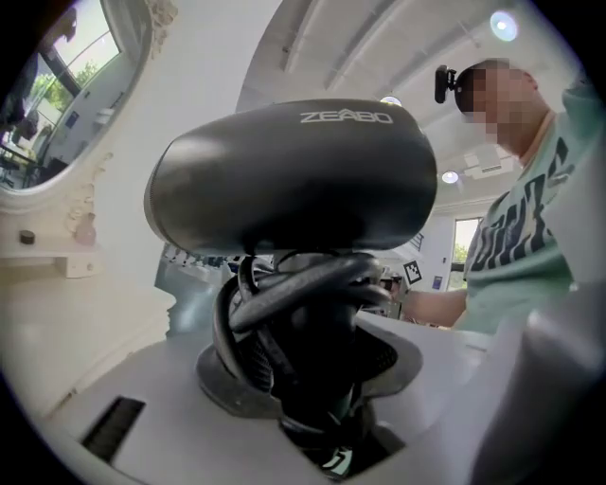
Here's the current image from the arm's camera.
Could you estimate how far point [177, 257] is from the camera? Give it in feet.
About 11.1ft from the camera.

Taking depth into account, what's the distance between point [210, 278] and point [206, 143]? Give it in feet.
roughly 12.9ft

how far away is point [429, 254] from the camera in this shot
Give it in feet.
I'd say 14.0ft.

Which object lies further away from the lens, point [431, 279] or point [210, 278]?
Point [431, 279] is deeper.

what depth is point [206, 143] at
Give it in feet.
That's 0.2ft.

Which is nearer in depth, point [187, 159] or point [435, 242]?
Point [187, 159], it seems.

